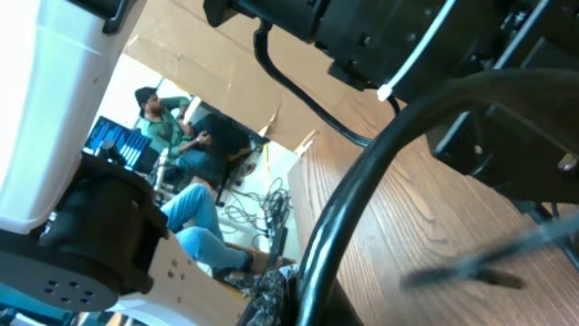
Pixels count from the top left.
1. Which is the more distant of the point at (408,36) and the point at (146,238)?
The point at (146,238).
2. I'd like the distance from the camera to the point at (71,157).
Approximately 0.8ft.
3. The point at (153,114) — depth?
Approximately 11.4ft.
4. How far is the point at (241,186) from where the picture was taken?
Approximately 12.1ft.
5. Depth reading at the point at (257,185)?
Approximately 11.3ft.
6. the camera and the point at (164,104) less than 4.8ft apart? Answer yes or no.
No.
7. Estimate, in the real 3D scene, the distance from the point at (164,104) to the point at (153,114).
Approximately 0.6ft.
